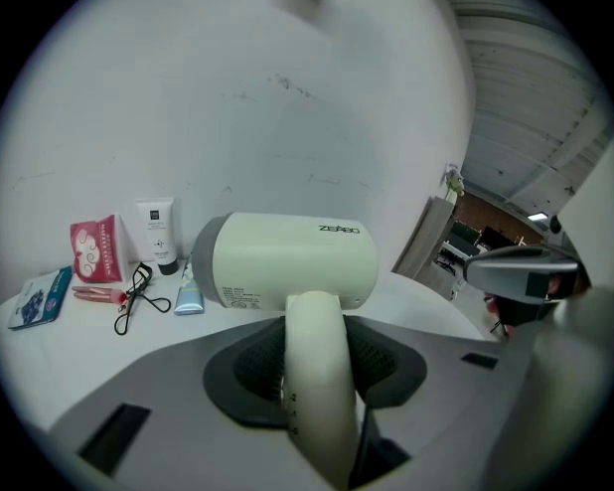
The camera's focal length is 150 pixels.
Input: quick check: the spot at pixel (188, 223) or the spot at pixel (307, 153) closer to cam?
Output: spot at pixel (188, 223)
Input: the spot at pixel (296, 189) or the spot at pixel (365, 291) nearer to camera
Output: spot at pixel (365, 291)
Input: From the camera's point of view, is the spot at pixel (319, 339) more than 35 millimetres away?
Output: Yes
Input: Estimate the extra distance from the camera to the spot at pixel (380, 237) compared with the spot at pixel (243, 287). Answer in millimetres. Just the number.
Output: 504
